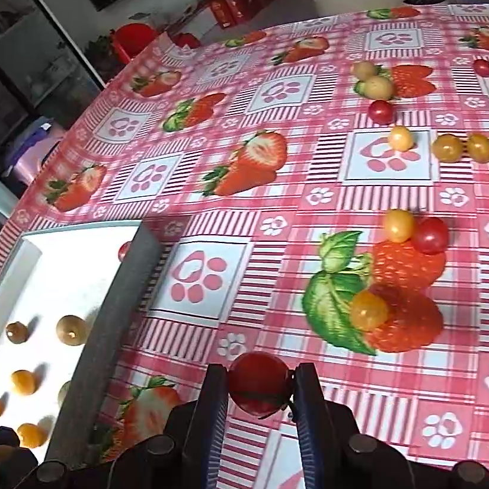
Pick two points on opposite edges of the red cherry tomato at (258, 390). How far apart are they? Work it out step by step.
True size ~ 2.2 cm
Endpoints: (255, 351), (261, 416)
Apparent size = sqrt((261 - 255)**2 + (416 - 351)**2) = 65 px
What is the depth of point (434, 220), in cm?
19.0
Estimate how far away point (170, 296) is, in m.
0.262
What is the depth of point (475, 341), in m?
0.164
